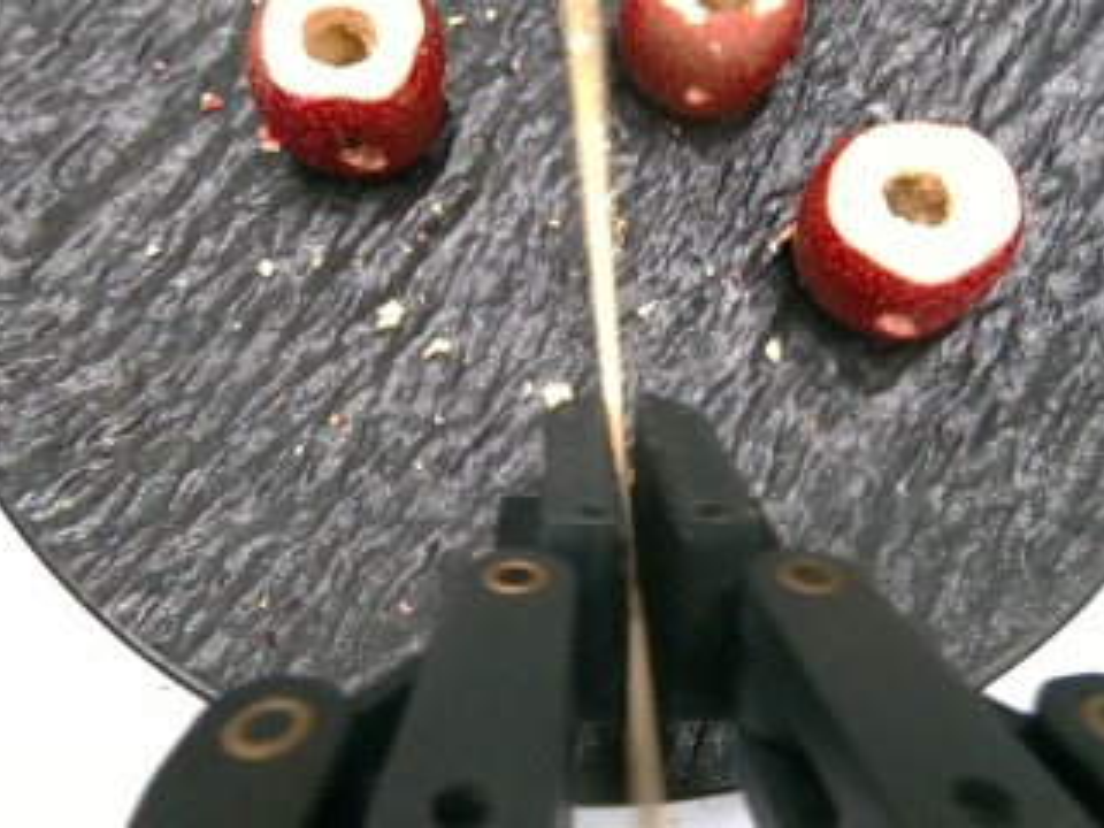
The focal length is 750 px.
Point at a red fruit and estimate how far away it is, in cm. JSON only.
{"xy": [346, 56], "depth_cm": 11.1}
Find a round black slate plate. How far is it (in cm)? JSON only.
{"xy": [250, 467], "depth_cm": 11.1}
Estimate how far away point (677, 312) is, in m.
0.122
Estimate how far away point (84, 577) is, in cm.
10.1
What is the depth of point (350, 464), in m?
0.114
